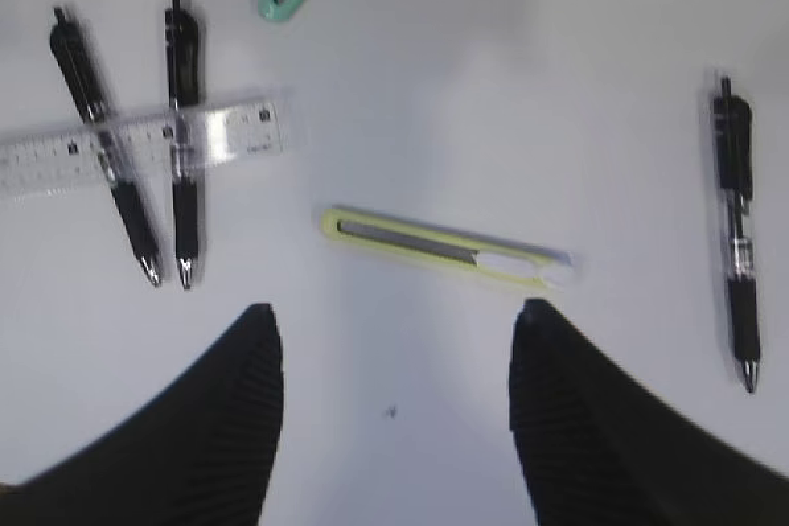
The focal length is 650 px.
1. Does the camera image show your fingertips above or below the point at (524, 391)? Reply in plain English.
The fingertips appear above the point at (524, 391) in the camera image.
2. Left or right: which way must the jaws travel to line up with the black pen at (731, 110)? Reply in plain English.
Looks like right.
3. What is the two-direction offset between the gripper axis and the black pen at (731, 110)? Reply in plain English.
You'd move 16.0 centimeters to the right and 2.0 centimeters down.
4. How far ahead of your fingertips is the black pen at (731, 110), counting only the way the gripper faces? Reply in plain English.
Roughly 18.5 centimeters ahead of the tips.
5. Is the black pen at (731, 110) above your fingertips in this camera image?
Yes.
